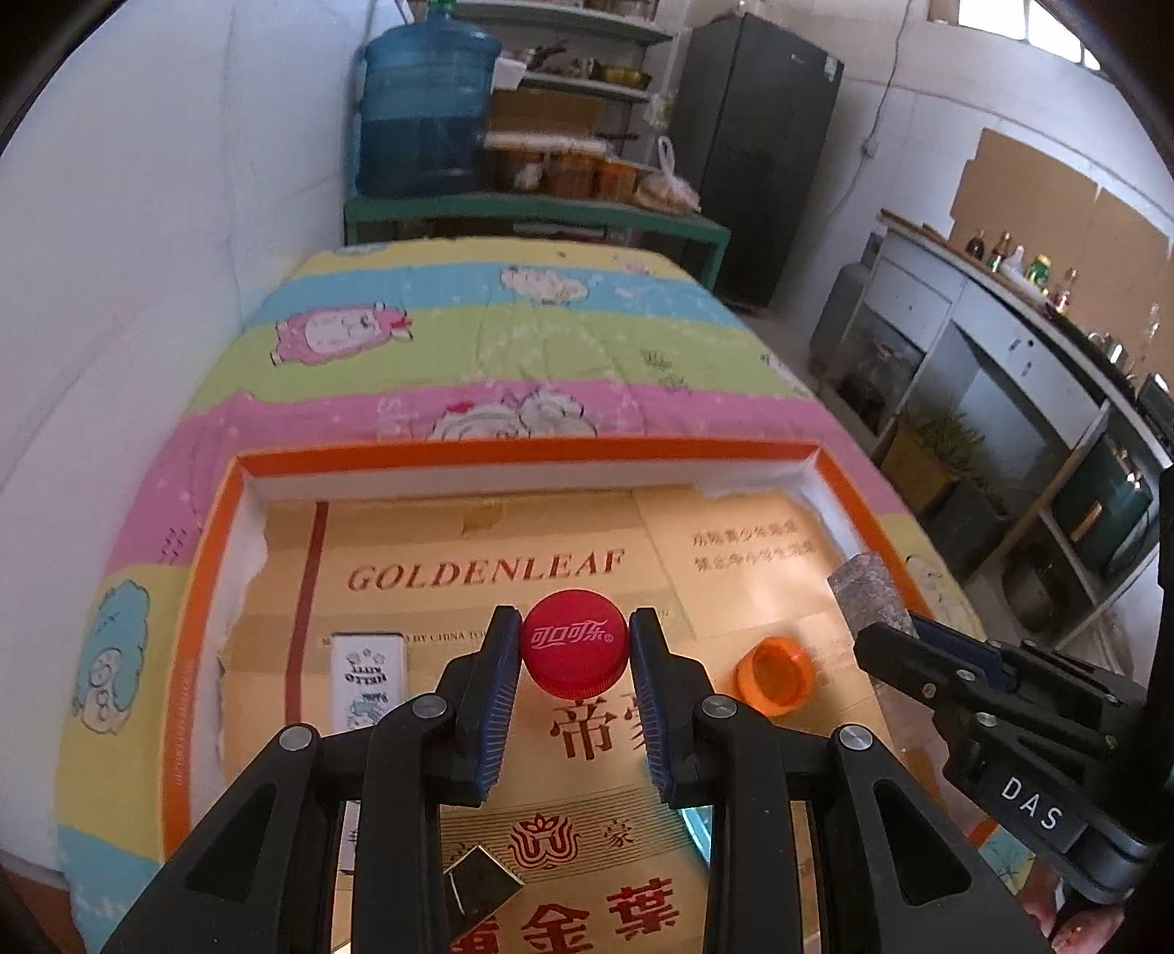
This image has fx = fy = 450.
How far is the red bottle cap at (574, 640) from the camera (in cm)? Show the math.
Real size ~ 3.0 cm
Edges: (574, 589), (574, 700)
Apparent size = 700 - 589 = 111 px
Depth = focal length * real size / apparent size = 450 * 3.0 / 111 = 12.2 cm
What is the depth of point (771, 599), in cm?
18.7
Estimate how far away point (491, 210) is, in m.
0.721
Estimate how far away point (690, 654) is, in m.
0.162
